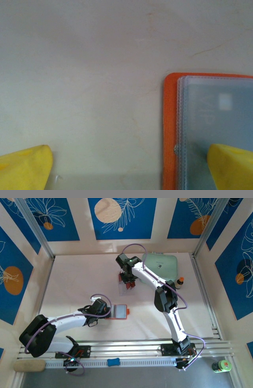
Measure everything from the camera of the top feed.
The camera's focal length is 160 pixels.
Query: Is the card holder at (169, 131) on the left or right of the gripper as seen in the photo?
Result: right
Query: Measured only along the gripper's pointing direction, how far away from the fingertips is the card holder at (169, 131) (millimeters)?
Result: 15
